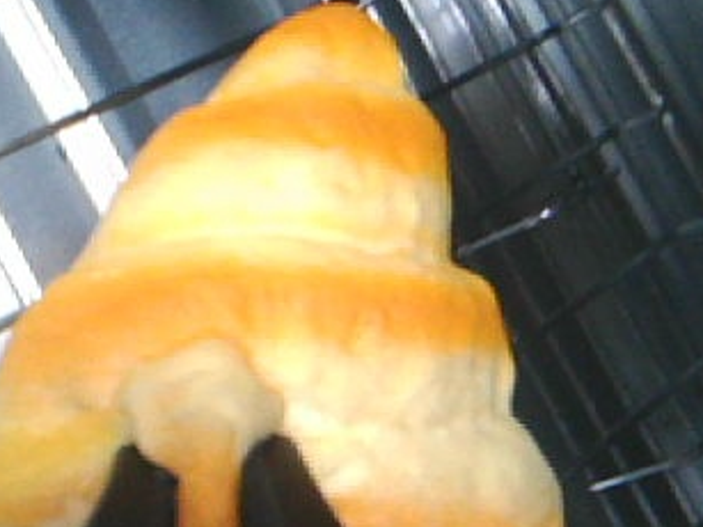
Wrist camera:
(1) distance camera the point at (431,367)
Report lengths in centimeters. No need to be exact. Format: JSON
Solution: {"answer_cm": 12}
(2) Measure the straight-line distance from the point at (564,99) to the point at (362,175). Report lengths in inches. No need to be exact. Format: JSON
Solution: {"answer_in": 7}
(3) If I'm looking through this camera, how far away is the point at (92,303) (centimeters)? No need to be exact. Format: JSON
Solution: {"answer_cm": 12}
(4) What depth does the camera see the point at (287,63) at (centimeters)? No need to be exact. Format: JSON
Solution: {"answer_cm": 14}
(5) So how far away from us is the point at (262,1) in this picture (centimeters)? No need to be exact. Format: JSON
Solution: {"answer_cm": 25}
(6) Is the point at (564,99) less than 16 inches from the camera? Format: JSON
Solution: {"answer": true}
